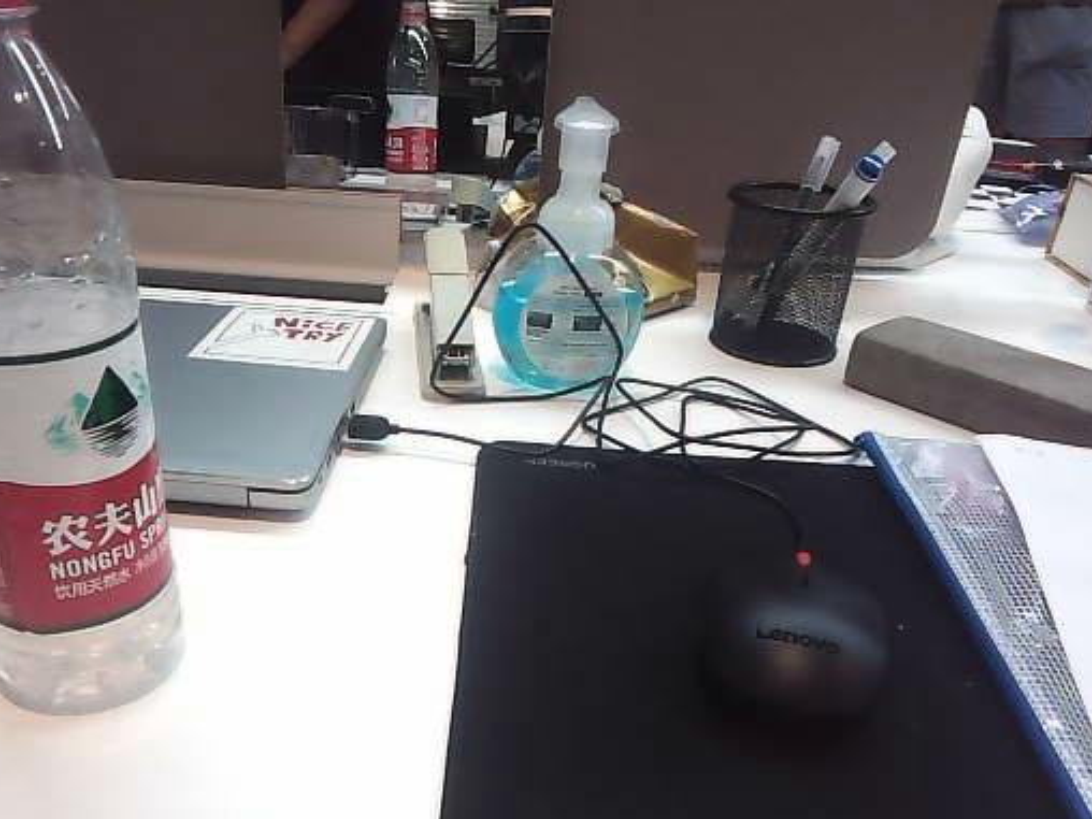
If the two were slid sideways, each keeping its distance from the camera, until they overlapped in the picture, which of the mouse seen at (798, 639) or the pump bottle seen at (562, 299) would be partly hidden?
the pump bottle
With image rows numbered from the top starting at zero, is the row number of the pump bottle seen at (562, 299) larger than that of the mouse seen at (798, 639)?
no
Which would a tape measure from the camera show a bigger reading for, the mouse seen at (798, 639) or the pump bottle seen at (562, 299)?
the pump bottle
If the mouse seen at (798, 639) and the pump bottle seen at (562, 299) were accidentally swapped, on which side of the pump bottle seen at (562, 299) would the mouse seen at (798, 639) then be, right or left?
left
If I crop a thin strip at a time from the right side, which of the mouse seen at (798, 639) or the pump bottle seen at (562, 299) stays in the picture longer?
the pump bottle
